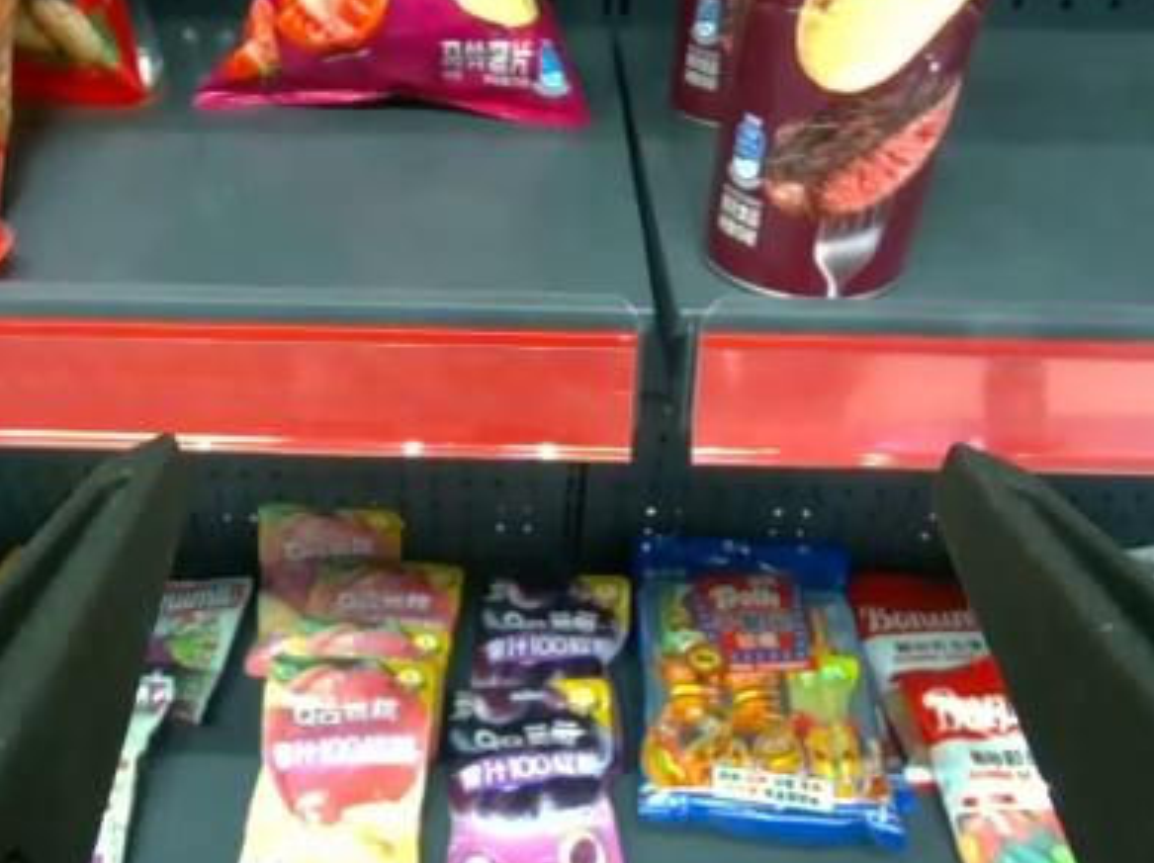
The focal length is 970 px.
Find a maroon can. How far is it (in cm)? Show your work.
Location: (861, 31)
Endpoints: (730, 101), (939, 142)
Size in the image = √((939 - 730)² + (142 - 101)²) = 213 px
Real size ≈ 6.0 cm
Distance = focal length × real size / size in the image = 970 × 6.0 / 213 = 27.3 cm
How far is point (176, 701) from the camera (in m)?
0.66
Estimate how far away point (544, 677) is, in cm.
67.2
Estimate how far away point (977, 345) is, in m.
0.28
